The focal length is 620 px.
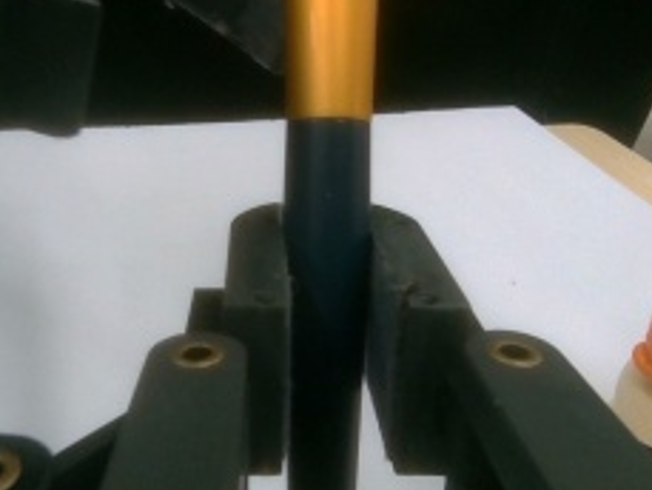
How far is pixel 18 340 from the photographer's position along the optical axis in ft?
0.973

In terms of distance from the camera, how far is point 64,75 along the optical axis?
7.9cm

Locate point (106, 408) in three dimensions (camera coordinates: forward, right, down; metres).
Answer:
(0.272, -0.098, 0.074)

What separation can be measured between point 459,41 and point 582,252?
0.907m

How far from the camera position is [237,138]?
1.615ft

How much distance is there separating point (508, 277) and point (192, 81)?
0.738m

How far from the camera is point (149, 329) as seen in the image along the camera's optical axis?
31.4cm

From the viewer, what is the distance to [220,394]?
0.196 ft

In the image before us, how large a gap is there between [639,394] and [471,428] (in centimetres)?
20.4

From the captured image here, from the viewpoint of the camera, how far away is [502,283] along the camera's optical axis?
1.275ft

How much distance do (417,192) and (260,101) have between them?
0.655 m

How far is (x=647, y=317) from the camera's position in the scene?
1.253ft

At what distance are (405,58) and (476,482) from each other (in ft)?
3.985

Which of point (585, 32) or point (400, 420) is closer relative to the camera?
point (400, 420)

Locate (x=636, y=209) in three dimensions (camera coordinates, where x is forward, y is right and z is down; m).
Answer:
(0.485, 0.229, -0.027)

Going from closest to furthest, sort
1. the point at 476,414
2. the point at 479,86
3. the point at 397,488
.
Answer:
the point at 476,414 < the point at 397,488 < the point at 479,86

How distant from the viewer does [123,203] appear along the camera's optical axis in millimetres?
400

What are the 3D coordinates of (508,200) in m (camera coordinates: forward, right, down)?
(0.469, 0.132, -0.033)

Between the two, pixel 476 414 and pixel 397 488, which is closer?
pixel 476 414

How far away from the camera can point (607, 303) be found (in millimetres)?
388

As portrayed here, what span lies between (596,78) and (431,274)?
1438 millimetres

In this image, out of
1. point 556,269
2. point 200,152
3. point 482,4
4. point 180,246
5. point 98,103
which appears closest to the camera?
point 180,246
